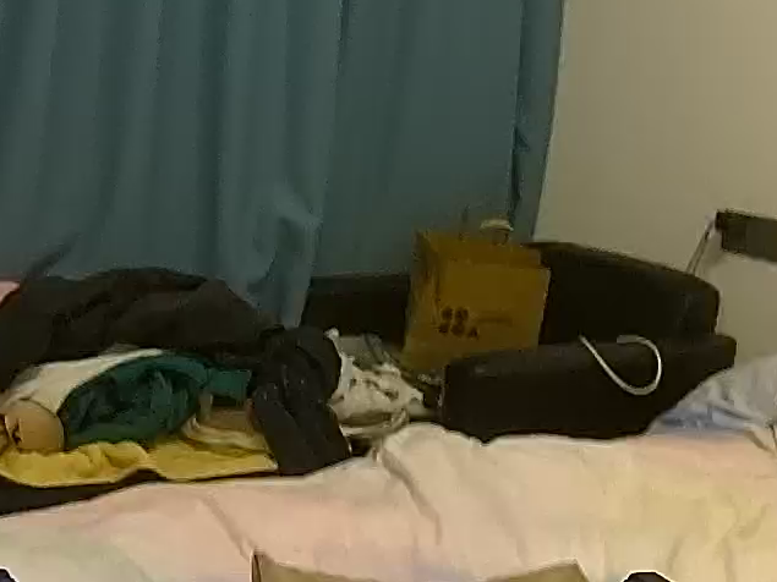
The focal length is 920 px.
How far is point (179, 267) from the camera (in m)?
1.952
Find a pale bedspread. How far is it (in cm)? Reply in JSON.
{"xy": [119, 575], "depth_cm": 76.4}
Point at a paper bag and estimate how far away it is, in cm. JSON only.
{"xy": [474, 292], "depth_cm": 195.6}
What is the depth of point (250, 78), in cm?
192.0
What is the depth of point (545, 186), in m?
2.224
